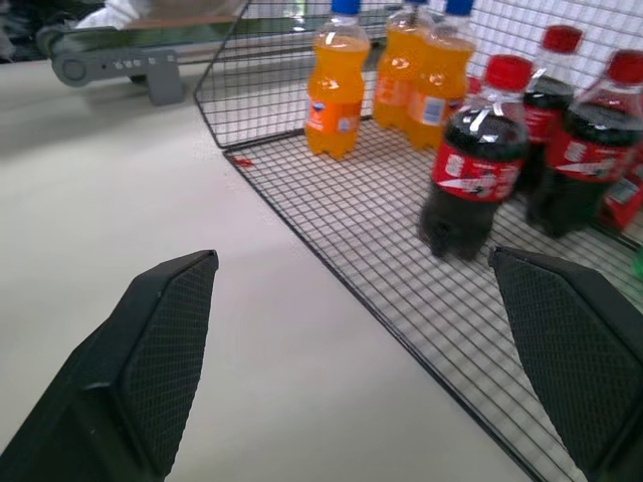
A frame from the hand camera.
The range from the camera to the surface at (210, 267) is 98 mm.
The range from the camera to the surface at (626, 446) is 64 mm.
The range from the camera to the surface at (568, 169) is 344 mm.
